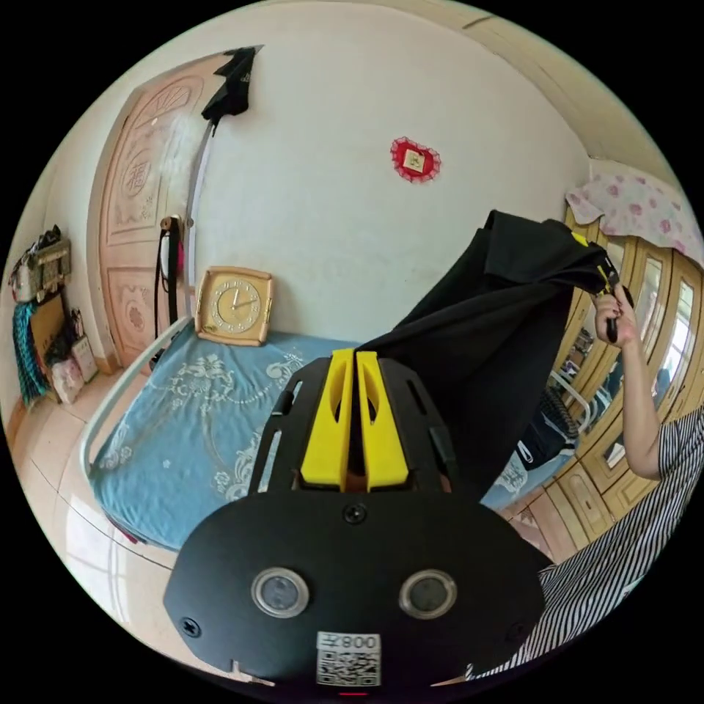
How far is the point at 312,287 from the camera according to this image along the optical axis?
118.9cm

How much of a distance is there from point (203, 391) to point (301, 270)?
0.831 meters

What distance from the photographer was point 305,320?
1.295 m

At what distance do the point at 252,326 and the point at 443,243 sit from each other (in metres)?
1.272

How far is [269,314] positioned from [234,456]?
794mm

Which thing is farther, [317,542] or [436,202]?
[436,202]

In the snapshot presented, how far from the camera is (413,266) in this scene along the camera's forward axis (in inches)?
46.51

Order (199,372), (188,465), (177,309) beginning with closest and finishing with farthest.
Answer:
(188,465), (199,372), (177,309)

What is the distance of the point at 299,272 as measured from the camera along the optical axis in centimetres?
113.1

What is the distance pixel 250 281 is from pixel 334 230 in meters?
0.560

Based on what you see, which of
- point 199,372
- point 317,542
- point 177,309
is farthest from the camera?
point 177,309

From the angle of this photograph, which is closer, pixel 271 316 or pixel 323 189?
pixel 323 189

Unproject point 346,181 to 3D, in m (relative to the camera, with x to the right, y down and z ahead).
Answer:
(-0.045, -0.959, 0.880)

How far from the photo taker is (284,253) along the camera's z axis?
105.8cm

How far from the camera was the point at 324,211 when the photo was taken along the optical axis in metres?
0.962

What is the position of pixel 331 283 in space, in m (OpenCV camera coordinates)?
(-0.142, -0.448, 1.192)

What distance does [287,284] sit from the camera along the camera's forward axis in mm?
1157

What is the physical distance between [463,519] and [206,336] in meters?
1.353

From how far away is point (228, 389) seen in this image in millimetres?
810

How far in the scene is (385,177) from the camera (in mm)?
874

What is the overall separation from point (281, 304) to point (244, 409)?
715 millimetres

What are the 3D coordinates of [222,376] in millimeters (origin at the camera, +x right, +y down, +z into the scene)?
(-627, 89, 859)

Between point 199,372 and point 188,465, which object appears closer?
point 188,465
